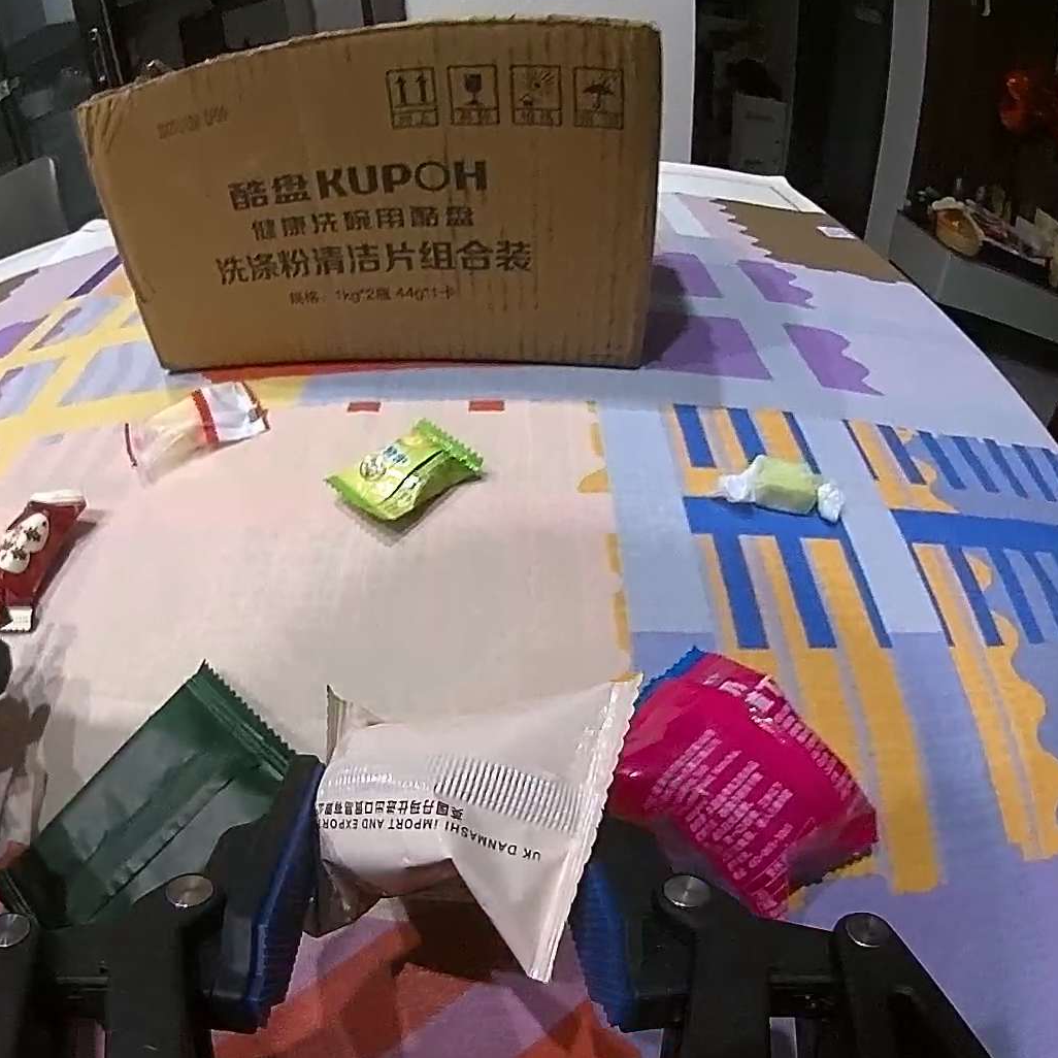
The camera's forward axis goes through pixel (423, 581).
camera frame is x right, y down, z forward. where is the white packet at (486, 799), in centimeters? (0.7, 2.8, 8.7)
Estimate the camera-relative 3D coordinates of the green pouch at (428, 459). Units: centimeters. Axes: x right, y down, z forward. (-0.2, -4.7, 20.9)
